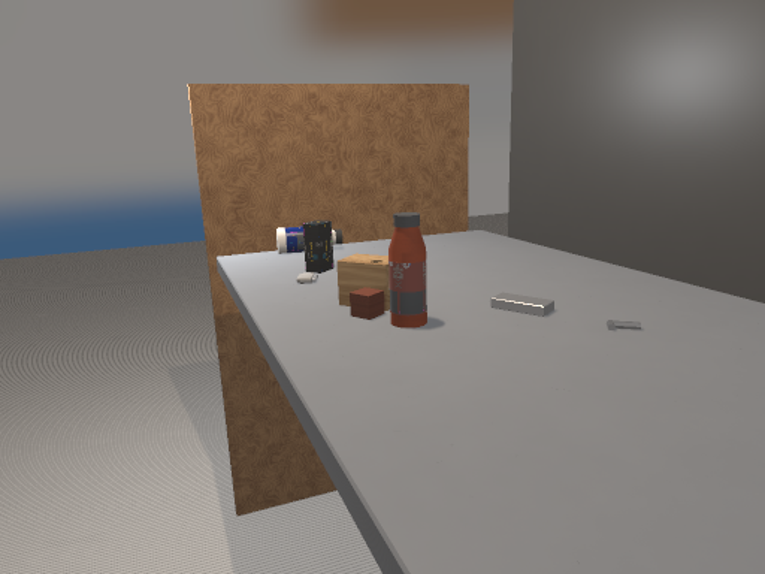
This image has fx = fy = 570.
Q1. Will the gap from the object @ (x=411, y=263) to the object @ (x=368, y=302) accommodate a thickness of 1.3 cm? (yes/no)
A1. Yes

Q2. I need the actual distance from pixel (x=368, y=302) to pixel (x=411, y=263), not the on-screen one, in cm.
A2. About 8.1 cm

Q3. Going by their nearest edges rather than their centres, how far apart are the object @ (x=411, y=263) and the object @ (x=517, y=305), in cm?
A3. About 9.4 cm

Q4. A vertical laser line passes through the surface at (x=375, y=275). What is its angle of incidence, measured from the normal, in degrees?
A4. About 90 deg

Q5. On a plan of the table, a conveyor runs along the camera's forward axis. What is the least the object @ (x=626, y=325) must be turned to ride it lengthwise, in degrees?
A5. About 73 deg

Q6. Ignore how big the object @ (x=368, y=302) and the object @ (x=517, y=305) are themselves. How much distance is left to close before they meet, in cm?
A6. About 13.4 cm

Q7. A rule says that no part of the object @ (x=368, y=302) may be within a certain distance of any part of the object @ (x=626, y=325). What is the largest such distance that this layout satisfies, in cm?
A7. About 25.7 cm

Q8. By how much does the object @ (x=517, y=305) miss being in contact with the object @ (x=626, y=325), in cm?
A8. About 7.0 cm

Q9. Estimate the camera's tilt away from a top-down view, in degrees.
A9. About 75 deg

